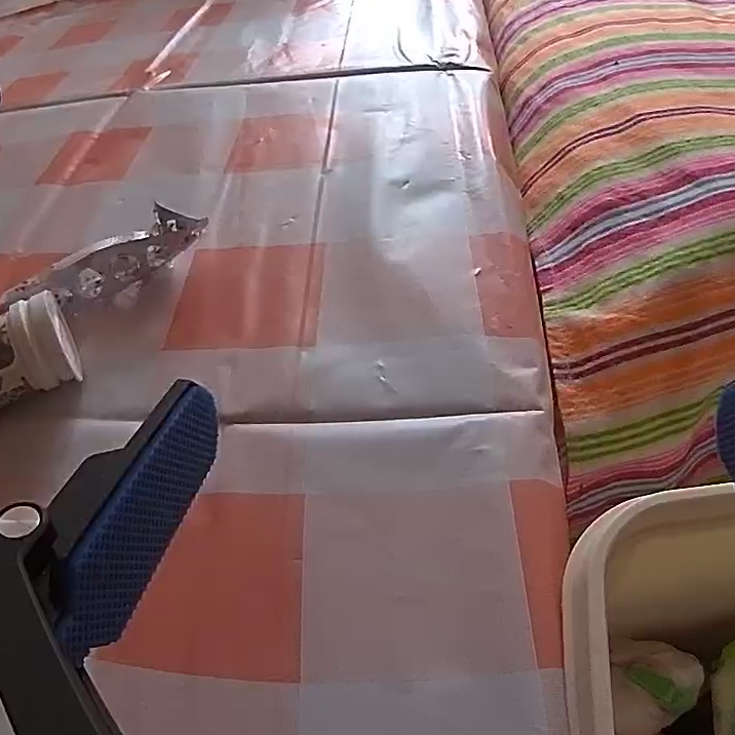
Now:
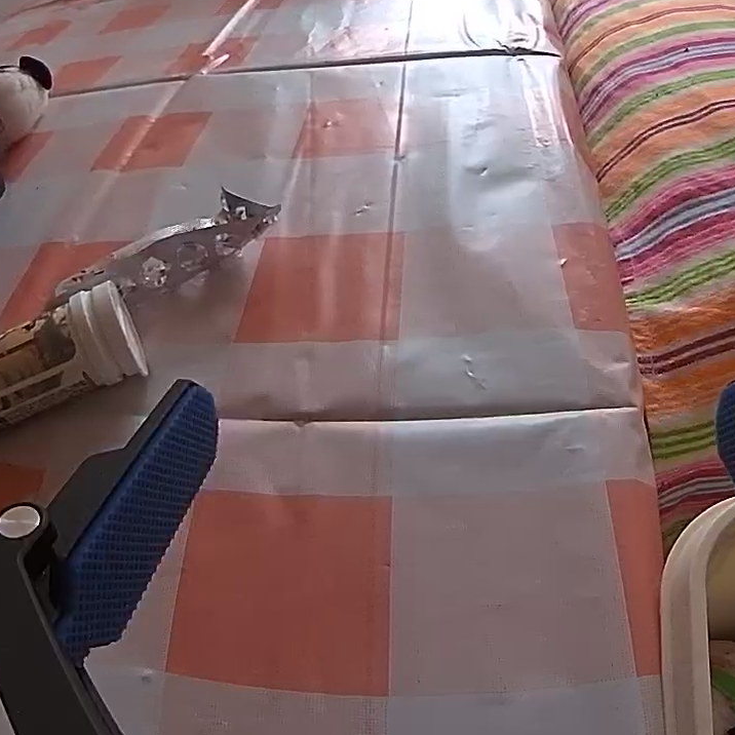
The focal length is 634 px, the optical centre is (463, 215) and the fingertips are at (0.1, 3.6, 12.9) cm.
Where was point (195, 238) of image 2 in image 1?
[128, 250]
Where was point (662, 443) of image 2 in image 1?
[579, 446]
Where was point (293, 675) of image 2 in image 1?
[210, 663]
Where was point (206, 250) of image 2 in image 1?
[138, 262]
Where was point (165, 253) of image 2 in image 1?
[101, 264]
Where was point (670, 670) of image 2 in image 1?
[572, 663]
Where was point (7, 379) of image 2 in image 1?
out of view
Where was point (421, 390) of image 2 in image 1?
[335, 394]
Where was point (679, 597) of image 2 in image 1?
[579, 593]
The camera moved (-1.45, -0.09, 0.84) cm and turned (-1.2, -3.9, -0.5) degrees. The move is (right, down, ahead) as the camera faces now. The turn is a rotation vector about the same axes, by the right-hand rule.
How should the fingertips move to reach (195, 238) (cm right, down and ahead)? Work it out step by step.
Match in image 1: (128, 250)
Lens distortion: too large to triangulate
Depth ~ 21.6 cm
Right of the camera ~ -9.8 cm
Down from the camera ~ 0.8 cm
Offset = (right, down, depth) - fingertips = (-9.8, 0.8, 21.6) - (0.1, 3.6, 12.9) = (-9.9, -2.8, 8.7) cm
If I closed now, would that point be between the fingertips? no
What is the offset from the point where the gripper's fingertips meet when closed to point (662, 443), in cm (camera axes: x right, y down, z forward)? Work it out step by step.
Match in image 1: (579, 446)
Lens distortion: too large to triangulate
Depth ~ 20.9 cm
Right of the camera ~ 7.1 cm
Down from the camera ~ 8.2 cm
Offset = (right, down, depth) - fingertips = (7.1, 8.2, 20.9) - (0.1, 3.6, 12.9) = (7.0, 4.6, 8.0) cm
If I closed now, would that point be between the fingertips? no
